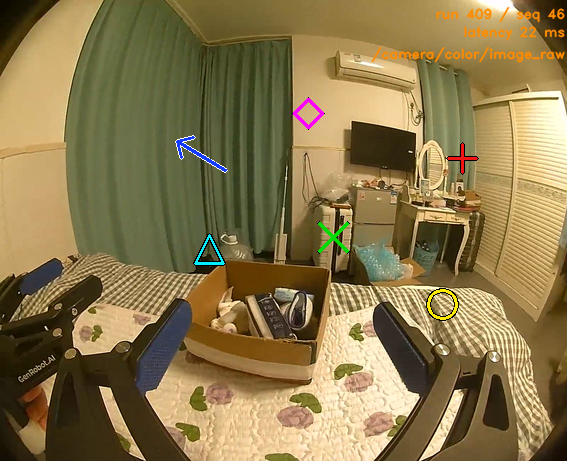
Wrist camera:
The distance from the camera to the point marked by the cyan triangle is 7.0 feet.
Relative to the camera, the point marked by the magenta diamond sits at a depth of 5.9 feet.
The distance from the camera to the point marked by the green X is 5.8 feet.
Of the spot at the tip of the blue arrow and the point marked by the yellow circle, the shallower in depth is the point marked by the yellow circle.
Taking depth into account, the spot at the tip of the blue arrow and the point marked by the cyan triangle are 3.7 feet apart.
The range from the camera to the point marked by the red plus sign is 5.4 feet.
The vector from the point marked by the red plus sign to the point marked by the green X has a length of 5.7 feet.
